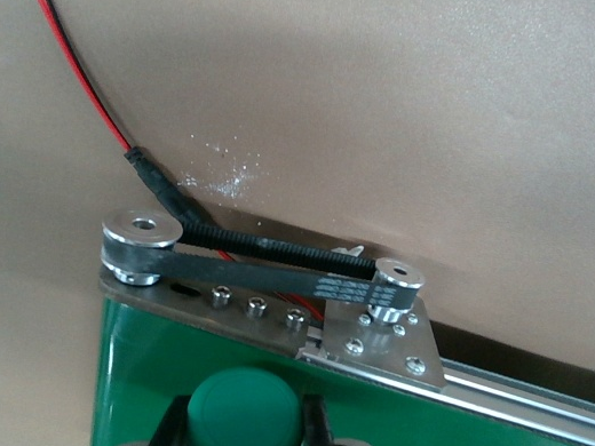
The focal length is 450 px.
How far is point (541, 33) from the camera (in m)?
0.167
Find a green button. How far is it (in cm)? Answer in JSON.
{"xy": [244, 413], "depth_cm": 13.8}
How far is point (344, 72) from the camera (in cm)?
18.2
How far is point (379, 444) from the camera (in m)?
0.177
